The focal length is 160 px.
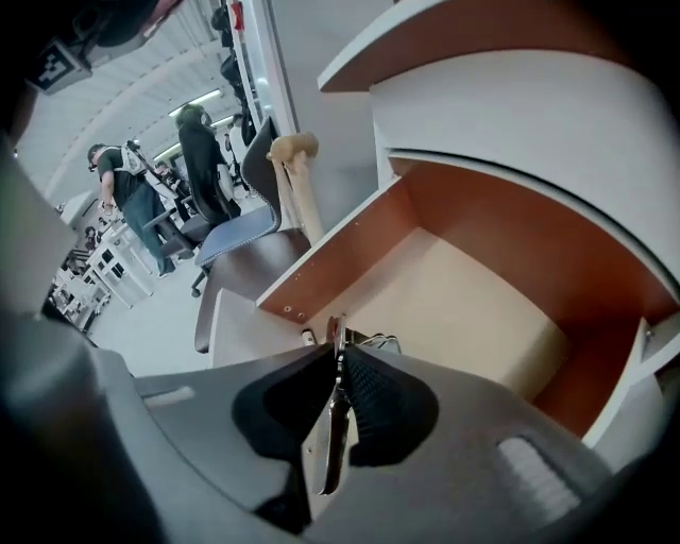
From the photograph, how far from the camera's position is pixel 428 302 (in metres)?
0.186

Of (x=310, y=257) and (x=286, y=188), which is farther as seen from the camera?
(x=286, y=188)

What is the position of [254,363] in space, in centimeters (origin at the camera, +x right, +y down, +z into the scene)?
(-4.3, 5.0, 7.0)

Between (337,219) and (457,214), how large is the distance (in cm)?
51.3

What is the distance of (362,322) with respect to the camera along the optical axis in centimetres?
21.8

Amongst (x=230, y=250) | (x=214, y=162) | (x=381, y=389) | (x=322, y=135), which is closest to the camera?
(x=381, y=389)

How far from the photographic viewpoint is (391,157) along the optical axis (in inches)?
6.65

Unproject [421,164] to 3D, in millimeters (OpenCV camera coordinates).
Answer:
(86, -108, 141)

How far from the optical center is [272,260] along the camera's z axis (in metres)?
0.411

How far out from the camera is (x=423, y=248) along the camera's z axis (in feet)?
0.743

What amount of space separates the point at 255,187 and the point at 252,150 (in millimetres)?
111

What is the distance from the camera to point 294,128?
1.249ft

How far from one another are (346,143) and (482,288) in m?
0.563

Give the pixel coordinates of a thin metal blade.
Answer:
(332, 440)

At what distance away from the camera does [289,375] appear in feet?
0.210

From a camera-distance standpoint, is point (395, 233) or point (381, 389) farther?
point (395, 233)

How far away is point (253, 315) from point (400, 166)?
0.267 m

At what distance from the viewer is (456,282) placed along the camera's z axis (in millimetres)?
179
